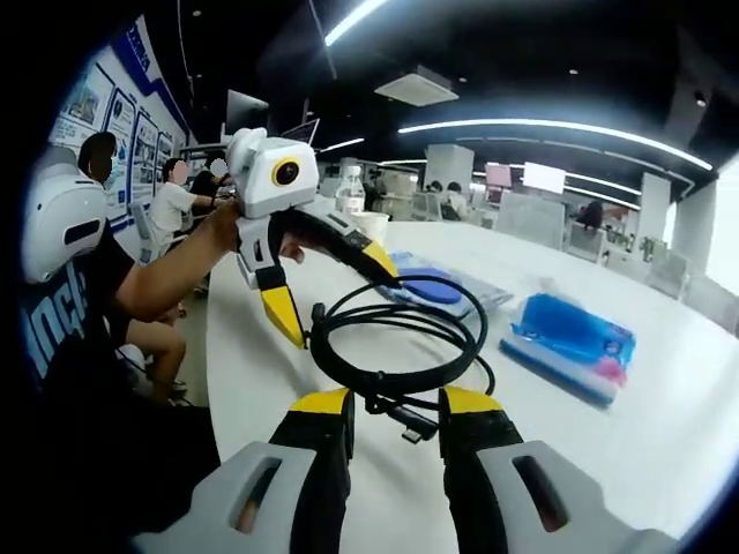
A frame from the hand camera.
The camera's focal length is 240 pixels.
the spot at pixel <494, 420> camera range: 72 millimetres
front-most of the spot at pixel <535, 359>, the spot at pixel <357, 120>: The spot at pixel <535, 359>
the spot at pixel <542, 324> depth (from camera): 207 millimetres
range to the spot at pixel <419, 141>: 4572 millimetres
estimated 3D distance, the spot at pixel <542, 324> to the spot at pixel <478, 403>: 167 millimetres
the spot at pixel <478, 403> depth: 86 millimetres
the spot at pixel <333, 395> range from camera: 97 millimetres
